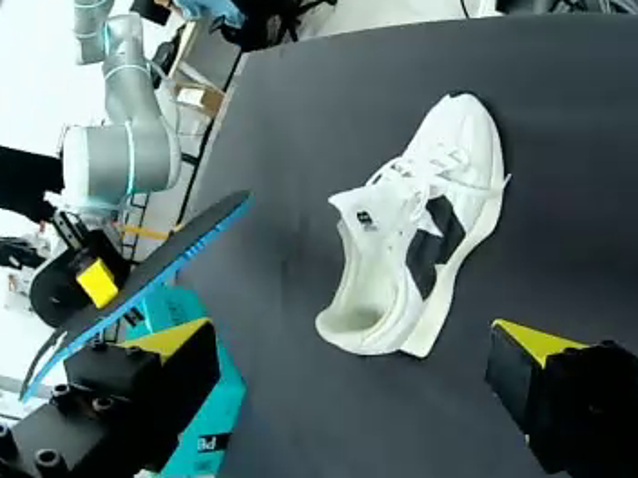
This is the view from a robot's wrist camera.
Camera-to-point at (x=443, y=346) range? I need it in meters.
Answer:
0.383 m.
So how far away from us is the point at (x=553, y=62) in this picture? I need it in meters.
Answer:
0.316 m.
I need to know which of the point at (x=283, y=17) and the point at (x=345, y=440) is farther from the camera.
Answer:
The point at (x=283, y=17).
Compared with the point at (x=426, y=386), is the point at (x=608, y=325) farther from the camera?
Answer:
No.
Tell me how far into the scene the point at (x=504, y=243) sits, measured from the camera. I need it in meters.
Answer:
0.347 m.
